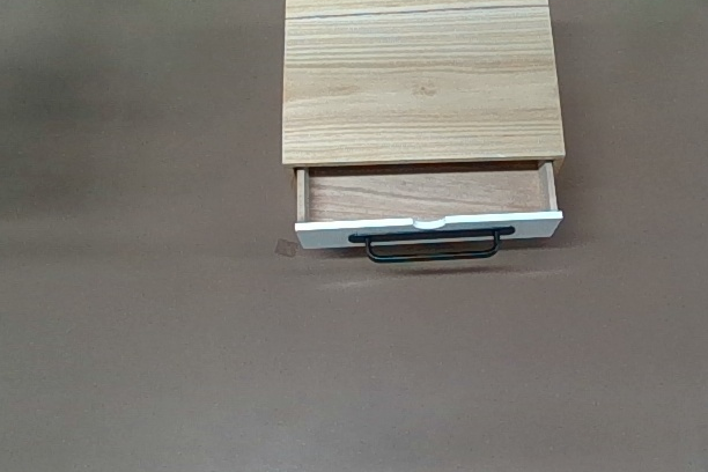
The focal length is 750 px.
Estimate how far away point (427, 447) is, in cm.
101.8
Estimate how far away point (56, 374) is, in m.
1.05
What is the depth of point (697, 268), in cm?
109.8
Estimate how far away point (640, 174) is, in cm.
114.7
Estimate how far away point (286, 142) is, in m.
0.93
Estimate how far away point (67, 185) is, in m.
1.14
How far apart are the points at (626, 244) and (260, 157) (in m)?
0.56
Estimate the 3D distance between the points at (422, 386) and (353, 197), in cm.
28.1
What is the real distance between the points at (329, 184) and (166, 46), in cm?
43.6
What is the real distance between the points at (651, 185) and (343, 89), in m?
0.50
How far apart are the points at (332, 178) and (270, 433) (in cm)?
35.6
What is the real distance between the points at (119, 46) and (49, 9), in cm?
14.2
